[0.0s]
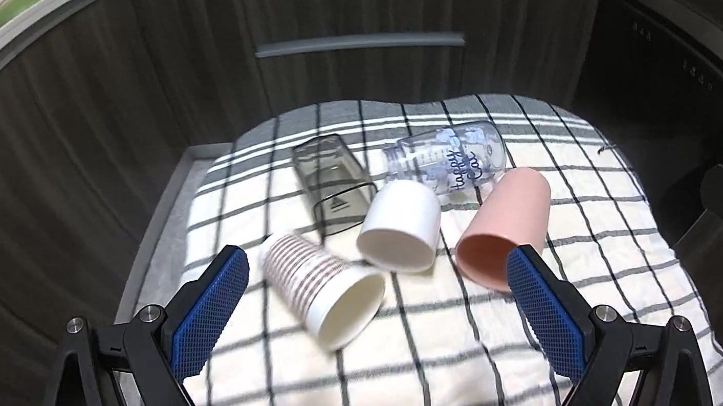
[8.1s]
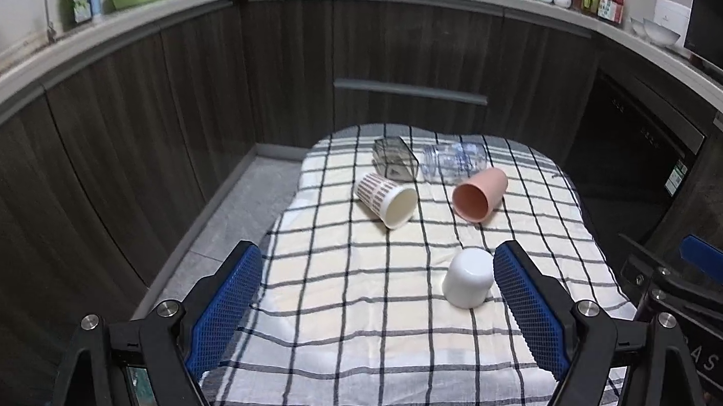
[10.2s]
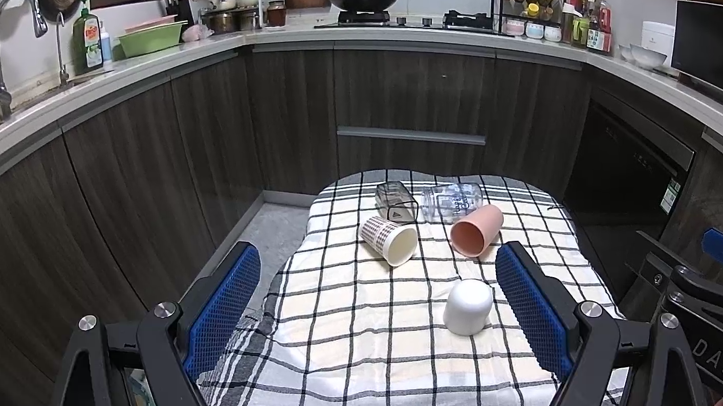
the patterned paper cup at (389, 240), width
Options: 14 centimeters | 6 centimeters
6 centimeters
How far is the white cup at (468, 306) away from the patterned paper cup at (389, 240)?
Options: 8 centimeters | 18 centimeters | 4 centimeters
18 centimeters
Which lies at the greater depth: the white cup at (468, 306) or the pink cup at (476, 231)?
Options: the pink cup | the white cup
the pink cup
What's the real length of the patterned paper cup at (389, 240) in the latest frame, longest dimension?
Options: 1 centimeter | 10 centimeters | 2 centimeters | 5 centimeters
10 centimeters
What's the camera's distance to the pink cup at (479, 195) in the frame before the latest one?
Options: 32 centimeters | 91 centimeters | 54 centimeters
54 centimeters
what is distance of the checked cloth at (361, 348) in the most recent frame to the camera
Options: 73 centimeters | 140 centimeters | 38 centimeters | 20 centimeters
38 centimeters
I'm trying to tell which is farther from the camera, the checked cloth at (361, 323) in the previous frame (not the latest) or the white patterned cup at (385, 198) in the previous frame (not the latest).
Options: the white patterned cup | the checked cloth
the white patterned cup
